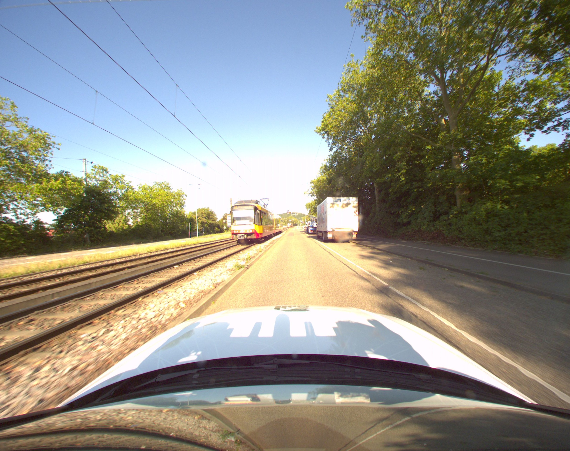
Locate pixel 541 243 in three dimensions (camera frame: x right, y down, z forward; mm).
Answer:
(9260, 715, 7835)

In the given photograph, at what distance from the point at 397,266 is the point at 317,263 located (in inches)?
115

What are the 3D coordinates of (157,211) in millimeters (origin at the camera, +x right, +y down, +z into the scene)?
(-26960, -2554, 43690)

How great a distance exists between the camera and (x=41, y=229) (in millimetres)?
23670

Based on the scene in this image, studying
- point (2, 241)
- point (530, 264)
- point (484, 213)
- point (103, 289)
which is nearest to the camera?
point (103, 289)

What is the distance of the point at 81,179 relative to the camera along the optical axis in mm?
30246

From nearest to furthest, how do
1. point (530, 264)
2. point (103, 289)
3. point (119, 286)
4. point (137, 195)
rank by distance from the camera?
1. point (103, 289)
2. point (119, 286)
3. point (530, 264)
4. point (137, 195)

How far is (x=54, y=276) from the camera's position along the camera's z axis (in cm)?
708

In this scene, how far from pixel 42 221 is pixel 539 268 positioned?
4065cm

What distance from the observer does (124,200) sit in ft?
113

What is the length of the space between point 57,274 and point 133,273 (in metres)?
2.47

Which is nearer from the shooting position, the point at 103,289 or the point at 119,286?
the point at 103,289

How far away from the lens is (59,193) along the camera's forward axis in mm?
21448

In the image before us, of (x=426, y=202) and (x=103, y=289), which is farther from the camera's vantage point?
(x=426, y=202)

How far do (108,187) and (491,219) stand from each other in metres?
43.7

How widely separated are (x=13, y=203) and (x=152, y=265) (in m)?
26.2

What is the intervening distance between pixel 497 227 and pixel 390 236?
32.7 feet

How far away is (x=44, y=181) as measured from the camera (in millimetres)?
20761

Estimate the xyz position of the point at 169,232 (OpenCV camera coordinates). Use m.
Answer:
(-29.82, 1.96, 53.27)

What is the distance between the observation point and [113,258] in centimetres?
1116

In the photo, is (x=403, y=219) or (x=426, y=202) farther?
(x=403, y=219)

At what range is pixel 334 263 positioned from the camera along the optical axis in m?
8.60

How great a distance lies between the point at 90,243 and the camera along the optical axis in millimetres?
28540
